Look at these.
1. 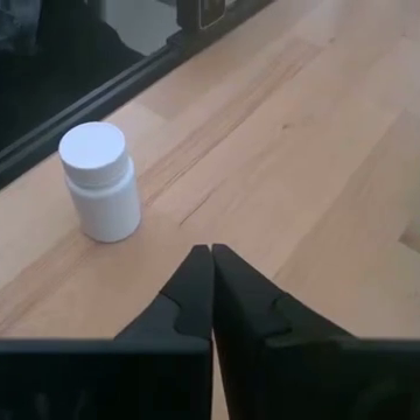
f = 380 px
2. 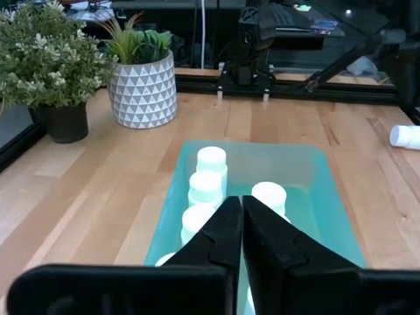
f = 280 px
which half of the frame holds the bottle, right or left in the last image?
right
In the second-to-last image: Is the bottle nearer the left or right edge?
left
